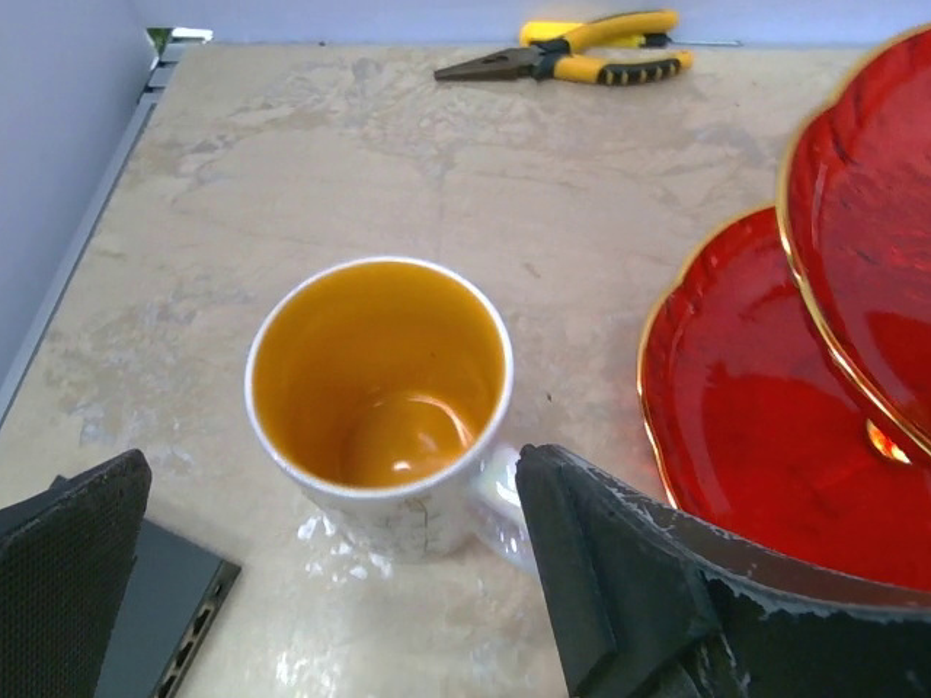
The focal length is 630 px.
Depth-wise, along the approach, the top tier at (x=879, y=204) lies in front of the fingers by 9.1 cm.
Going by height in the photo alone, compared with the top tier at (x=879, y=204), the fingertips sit lower.
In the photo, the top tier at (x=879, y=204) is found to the right of the gripper.
